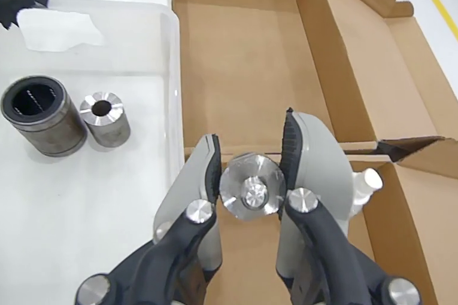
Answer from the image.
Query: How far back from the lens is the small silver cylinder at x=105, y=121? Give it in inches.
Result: 10.6
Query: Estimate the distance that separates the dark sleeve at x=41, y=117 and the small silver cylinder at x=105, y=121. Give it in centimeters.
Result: 5.0
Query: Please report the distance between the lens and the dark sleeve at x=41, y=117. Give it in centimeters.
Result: 23.8
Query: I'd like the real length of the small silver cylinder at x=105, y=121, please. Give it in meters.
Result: 0.060
